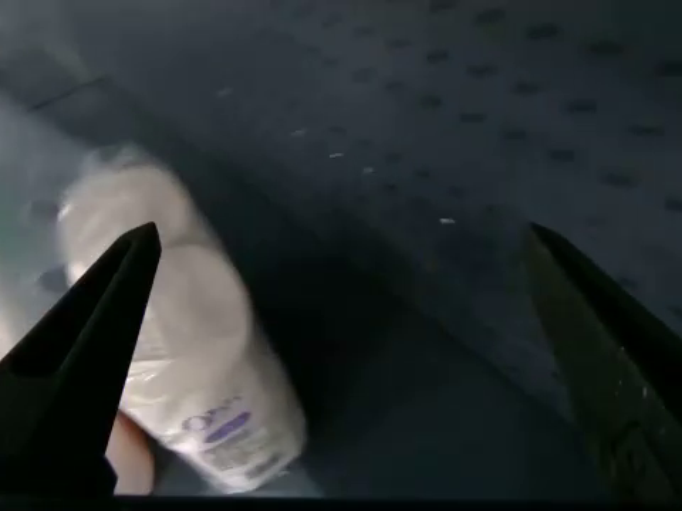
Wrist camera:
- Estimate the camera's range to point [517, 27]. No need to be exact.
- ~227 millimetres
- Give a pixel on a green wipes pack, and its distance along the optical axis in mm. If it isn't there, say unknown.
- unknown
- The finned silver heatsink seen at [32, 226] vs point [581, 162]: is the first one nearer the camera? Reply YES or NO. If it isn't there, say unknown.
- unknown
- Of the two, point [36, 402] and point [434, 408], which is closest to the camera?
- point [36, 402]
